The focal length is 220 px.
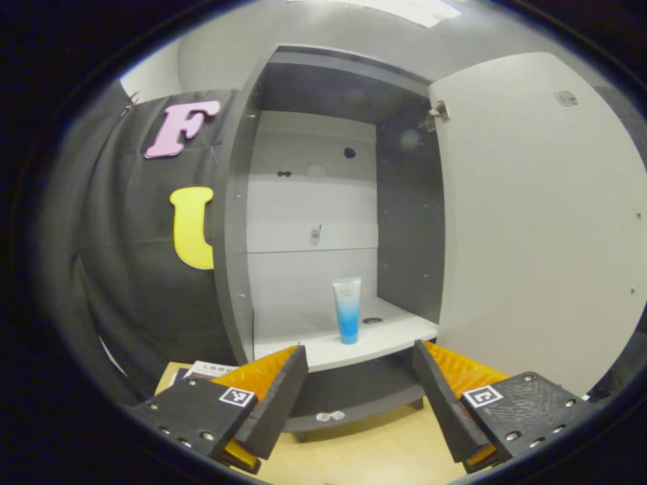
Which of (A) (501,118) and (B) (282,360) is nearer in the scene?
(B) (282,360)

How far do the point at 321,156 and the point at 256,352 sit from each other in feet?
1.89

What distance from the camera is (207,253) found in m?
0.66

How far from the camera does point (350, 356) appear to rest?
30.6 centimetres

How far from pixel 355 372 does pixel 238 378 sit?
1.715 feet

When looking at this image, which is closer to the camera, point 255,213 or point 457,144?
point 457,144

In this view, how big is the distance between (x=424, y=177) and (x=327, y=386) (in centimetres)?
61.9

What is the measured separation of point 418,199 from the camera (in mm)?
438

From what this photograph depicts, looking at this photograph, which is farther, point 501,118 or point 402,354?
point 402,354

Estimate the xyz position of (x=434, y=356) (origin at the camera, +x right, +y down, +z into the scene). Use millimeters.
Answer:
(68, 85, 107)

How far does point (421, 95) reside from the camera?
343 mm

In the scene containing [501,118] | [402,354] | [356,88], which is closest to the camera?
[501,118]

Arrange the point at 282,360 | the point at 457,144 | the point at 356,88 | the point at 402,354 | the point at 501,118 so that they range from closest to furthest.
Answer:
the point at 282,360 < the point at 501,118 < the point at 457,144 < the point at 356,88 < the point at 402,354

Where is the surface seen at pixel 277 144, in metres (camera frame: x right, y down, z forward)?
(-0.142, -0.314, 0.549)

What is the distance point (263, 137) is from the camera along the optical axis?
53.6cm

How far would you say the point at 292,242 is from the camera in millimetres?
562

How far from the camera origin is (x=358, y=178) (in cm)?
61.6

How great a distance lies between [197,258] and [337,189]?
1.753ft

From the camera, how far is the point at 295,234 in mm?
564

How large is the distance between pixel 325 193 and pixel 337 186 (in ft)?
0.15

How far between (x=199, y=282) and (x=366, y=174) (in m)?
0.69

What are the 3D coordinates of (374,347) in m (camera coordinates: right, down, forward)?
(0.082, 0.210, 0.329)

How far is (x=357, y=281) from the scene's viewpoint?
0.35 m
